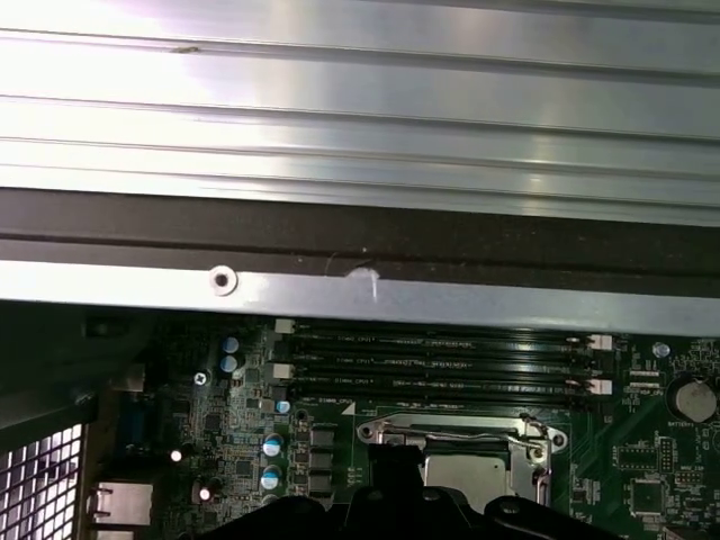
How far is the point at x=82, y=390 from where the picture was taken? 15.0 cm
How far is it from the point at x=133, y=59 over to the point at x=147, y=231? 23.3 cm
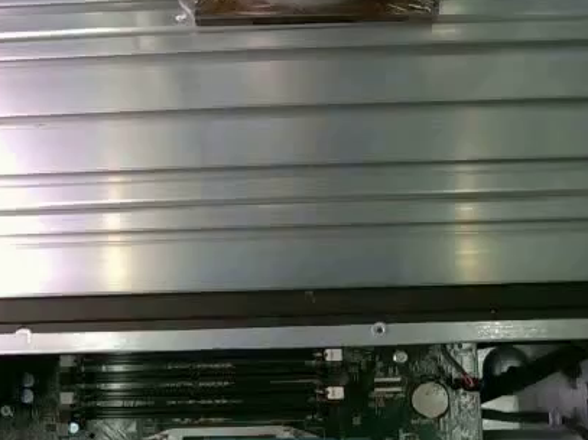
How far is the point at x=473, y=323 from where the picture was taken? 18.4 cm
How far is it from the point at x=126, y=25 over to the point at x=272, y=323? 29.1 cm
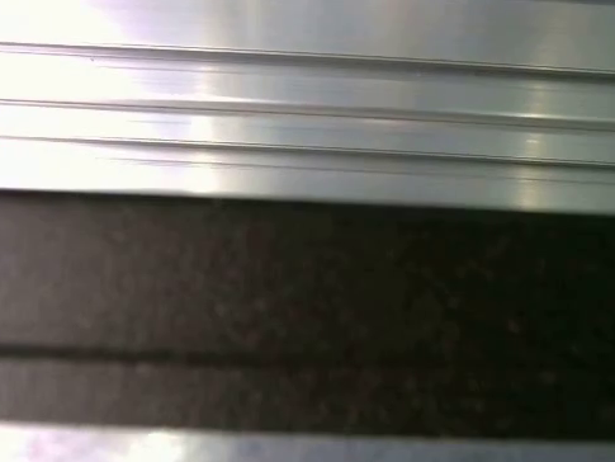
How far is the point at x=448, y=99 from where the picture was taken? 20.0 cm
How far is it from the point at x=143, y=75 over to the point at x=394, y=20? 10.5 cm
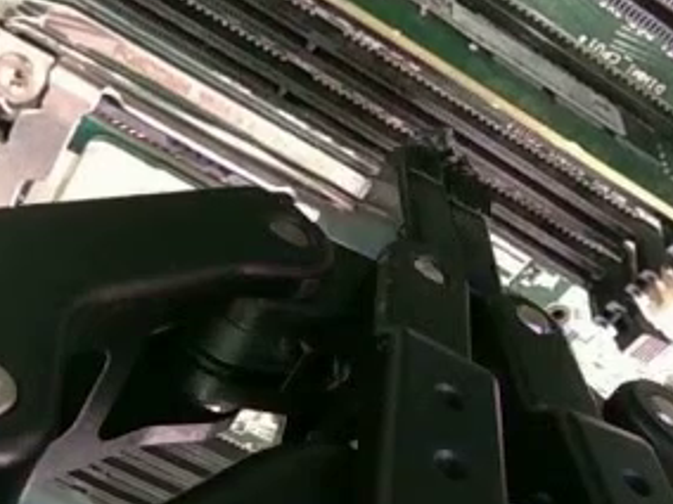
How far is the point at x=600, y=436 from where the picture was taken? 9.6 cm
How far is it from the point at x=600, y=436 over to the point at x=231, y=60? 9.7 cm
